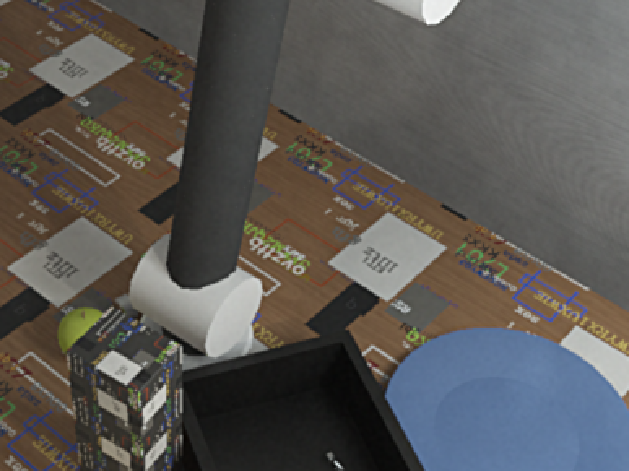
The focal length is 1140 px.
- Which is the more distant of the plate @ (516, 431) and the box @ (127, 410)?
- the plate
- pixel (182, 414) further than 17 inches from cam
(yes/no)
- yes
- Could you figure out which of pixel (480, 455) and pixel (381, 218) is farther away?
- pixel (381, 218)
